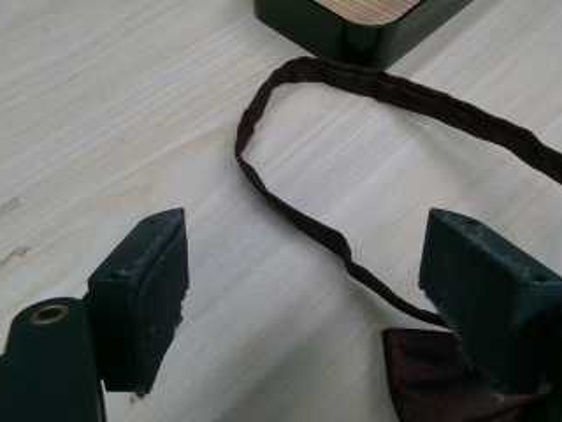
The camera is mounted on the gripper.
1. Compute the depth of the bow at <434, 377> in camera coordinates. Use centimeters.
12.6 cm.
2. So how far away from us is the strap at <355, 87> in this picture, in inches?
7.6 in.
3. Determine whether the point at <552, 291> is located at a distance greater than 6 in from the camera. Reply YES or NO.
NO.
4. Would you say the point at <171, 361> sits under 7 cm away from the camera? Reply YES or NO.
NO.
